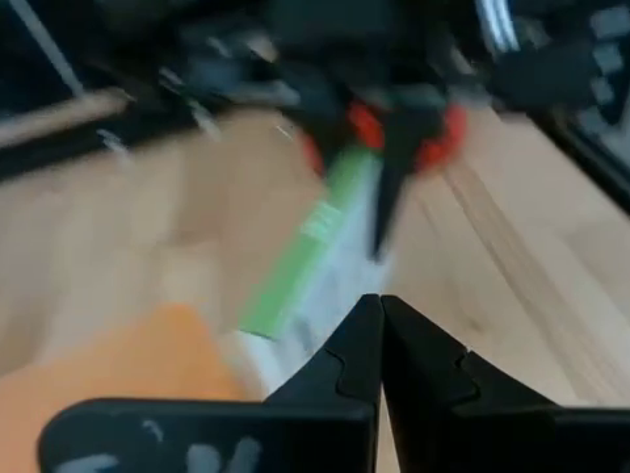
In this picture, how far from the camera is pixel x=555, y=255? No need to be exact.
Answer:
about 11 inches
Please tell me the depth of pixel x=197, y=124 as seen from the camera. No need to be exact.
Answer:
about 20 inches
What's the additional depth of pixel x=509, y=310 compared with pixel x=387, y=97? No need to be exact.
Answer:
about 2 inches
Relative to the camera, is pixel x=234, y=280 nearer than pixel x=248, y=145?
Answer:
yes
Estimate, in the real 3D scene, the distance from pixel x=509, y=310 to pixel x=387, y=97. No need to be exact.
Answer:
about 6 inches
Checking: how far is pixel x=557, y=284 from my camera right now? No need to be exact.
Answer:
about 10 inches
